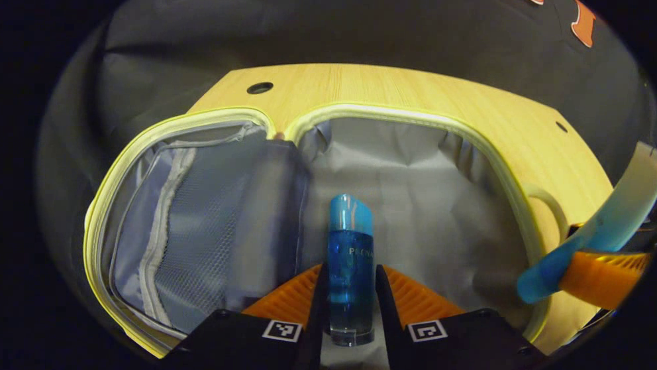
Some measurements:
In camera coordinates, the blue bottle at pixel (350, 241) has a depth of 0.151 m.
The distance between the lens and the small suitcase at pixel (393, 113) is 0.212 m.
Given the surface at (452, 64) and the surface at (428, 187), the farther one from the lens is the surface at (452, 64).
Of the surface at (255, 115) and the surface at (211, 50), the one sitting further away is the surface at (211, 50).
